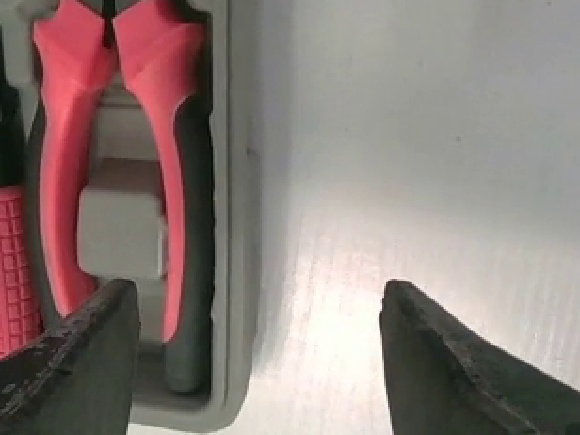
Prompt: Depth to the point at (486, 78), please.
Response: 0.189 meters

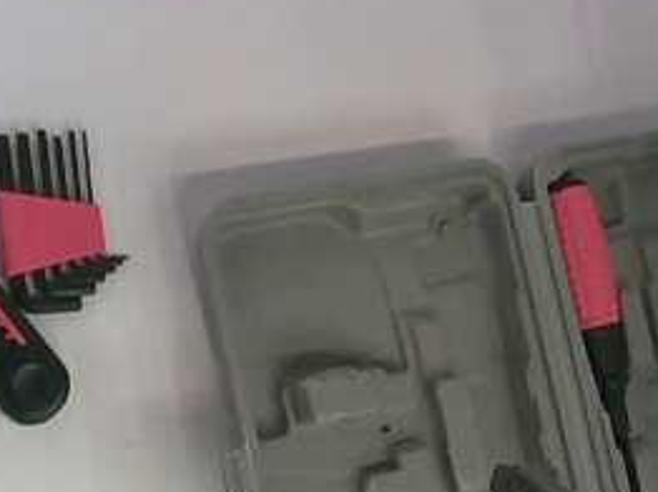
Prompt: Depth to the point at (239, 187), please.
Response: 0.356 meters

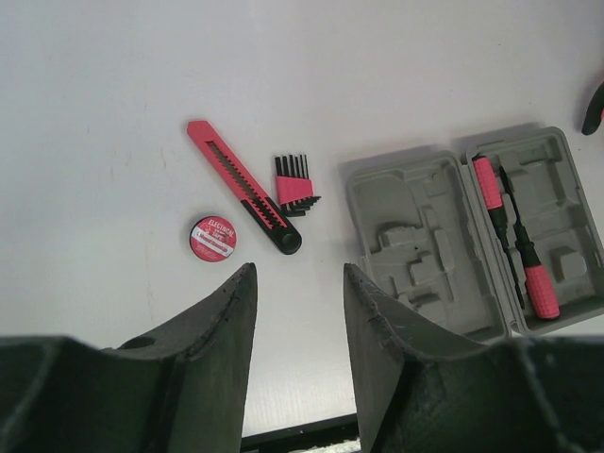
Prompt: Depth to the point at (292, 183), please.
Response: 0.359 meters

